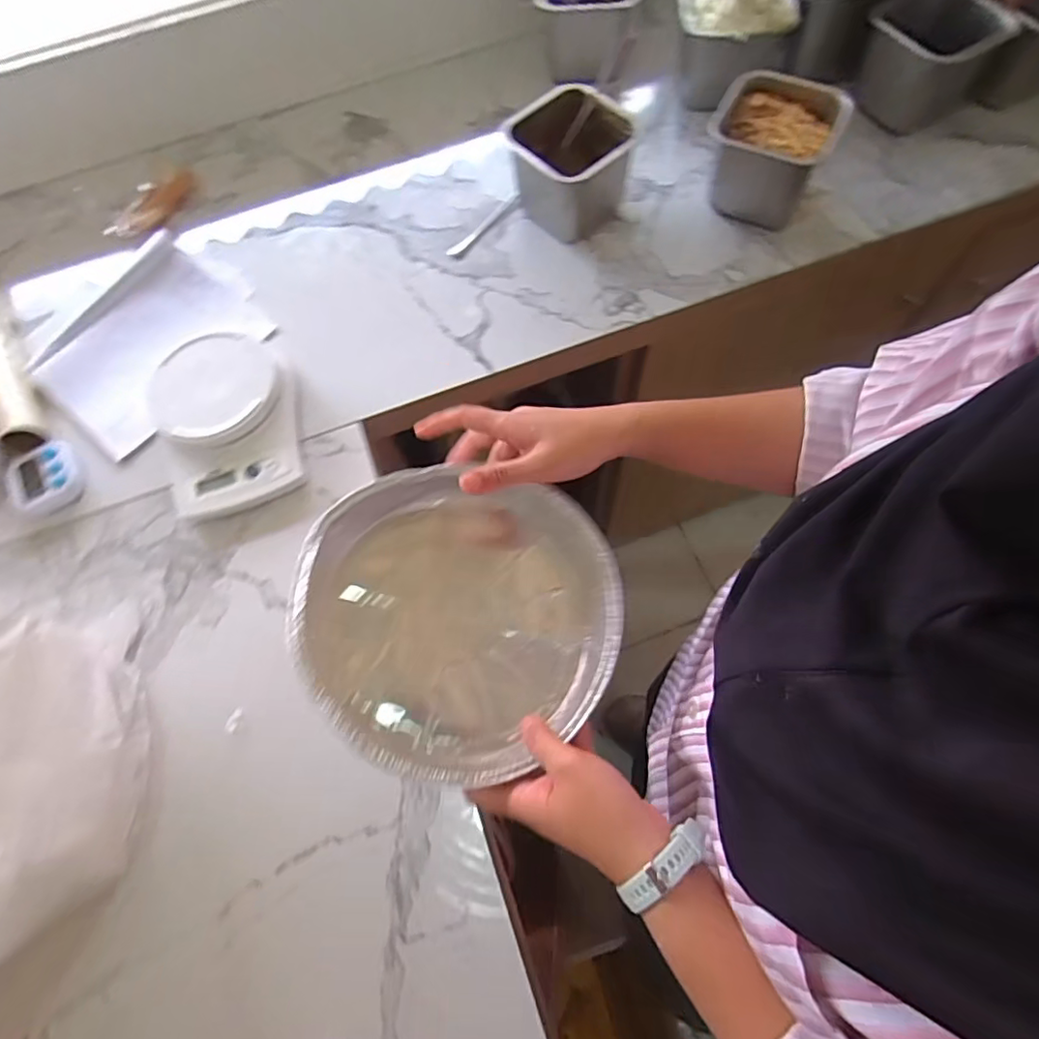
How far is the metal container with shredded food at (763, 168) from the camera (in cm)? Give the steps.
Opposite edges: (804, 80), (724, 217)
Actual span ≈ 17.1 cm
Apparent span = √((804 - 724)² + (217 - 80)²) = 159 px
Focal length ≈ 580 px
Depth = focal length × actual span / apparent span = 580 × 17.1 / 159 = 62.4 cm
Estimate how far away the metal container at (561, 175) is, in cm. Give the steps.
Opposite edges: (569, 84), (569, 244)
Actual span ≈ 17.6 cm
Apparent span = 244 - 84 = 160 px
Depth = focal length × actual span / apparent span = 580 × 17.6 / 160 = 63.8 cm
